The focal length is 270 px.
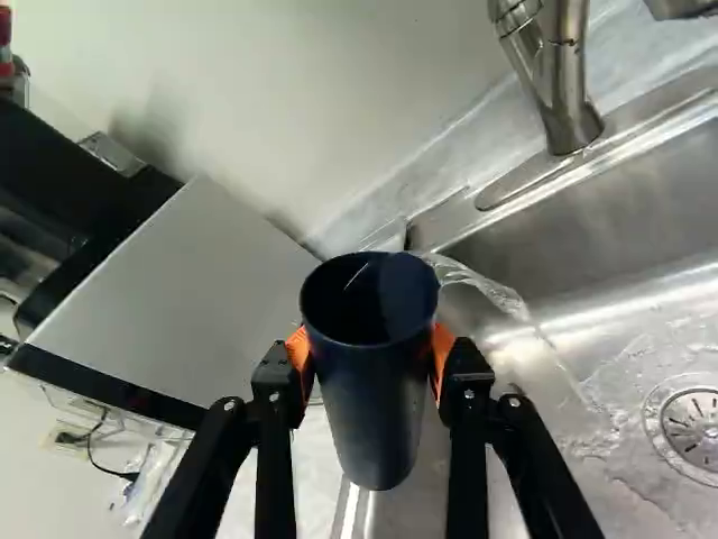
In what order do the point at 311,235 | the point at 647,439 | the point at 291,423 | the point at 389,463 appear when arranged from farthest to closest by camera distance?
the point at 311,235
the point at 647,439
the point at 389,463
the point at 291,423

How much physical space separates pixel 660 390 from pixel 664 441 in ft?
0.185

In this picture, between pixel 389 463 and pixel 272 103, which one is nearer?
pixel 389 463

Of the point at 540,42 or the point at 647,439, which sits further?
the point at 647,439

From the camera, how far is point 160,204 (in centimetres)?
44.3

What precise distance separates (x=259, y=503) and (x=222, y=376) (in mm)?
360

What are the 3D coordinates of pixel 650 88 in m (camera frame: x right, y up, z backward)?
(0.322, 0.219, -0.290)

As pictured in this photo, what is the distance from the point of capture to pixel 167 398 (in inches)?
13.21

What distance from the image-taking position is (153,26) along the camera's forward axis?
38.2 cm

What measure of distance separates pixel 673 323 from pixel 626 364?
73 mm

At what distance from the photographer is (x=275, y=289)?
0.500 metres

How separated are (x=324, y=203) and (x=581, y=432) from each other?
1.843ft

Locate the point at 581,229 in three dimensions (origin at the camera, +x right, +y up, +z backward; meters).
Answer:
(0.269, 0.063, -0.334)

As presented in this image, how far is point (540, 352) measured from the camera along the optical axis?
1.346 ft

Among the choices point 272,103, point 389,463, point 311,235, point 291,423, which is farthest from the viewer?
point 311,235

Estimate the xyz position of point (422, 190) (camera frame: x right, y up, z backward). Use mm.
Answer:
(96, 160, -479)

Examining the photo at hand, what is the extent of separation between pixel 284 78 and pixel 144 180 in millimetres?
286

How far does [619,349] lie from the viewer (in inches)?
13.61

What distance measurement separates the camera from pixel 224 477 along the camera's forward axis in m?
0.105

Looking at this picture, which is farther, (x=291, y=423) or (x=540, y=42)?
(x=540, y=42)

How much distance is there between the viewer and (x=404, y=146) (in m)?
0.456

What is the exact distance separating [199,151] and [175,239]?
9.08 inches

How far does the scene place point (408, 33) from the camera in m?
0.346
